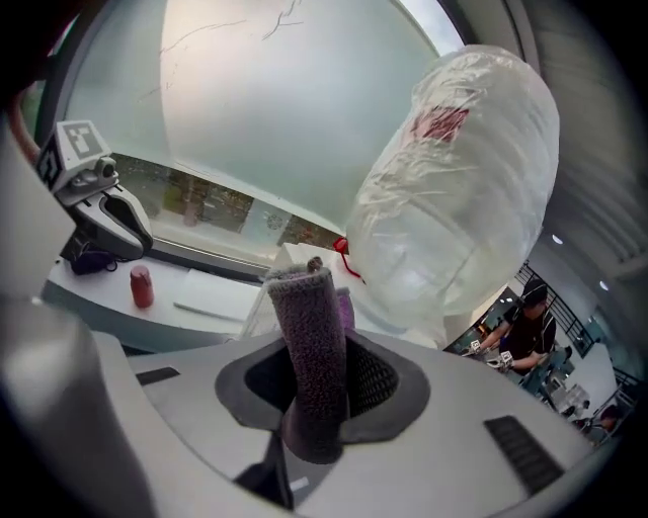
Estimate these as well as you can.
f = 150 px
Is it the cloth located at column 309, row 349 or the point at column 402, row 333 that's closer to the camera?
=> The closer one is the cloth located at column 309, row 349.
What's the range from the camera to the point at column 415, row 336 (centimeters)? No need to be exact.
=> Close to 21 cm.
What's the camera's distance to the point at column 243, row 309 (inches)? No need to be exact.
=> About 22 in from the camera.
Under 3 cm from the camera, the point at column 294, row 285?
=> no
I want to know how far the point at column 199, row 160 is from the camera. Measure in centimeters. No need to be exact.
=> It's 41 cm away.
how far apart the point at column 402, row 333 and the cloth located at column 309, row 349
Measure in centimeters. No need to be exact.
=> roughly 19 cm
